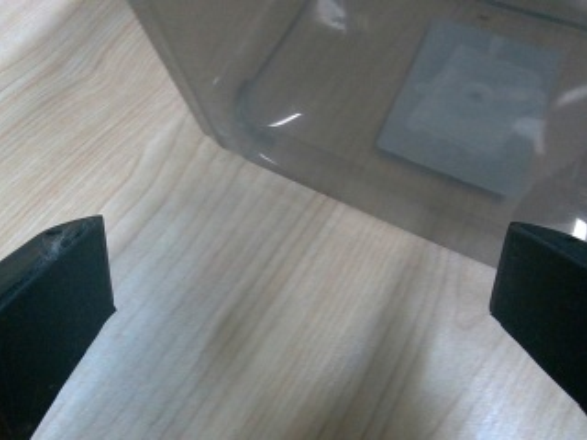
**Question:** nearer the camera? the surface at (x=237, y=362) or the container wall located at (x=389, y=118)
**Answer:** the surface at (x=237, y=362)

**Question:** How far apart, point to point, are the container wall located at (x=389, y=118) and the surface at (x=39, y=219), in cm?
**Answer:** about 14.0 cm

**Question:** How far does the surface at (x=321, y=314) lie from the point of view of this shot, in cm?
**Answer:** about 13.1 cm

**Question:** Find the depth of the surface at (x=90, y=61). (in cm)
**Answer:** about 17.2 cm

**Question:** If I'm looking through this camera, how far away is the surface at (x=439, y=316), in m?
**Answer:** about 0.131 m

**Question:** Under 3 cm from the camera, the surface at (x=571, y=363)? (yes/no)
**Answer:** no

